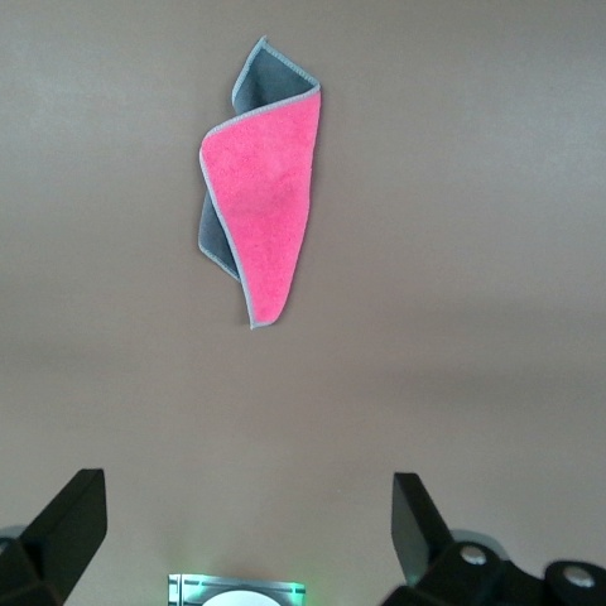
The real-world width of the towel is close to 0.119 metres.
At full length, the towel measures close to 0.269 metres.
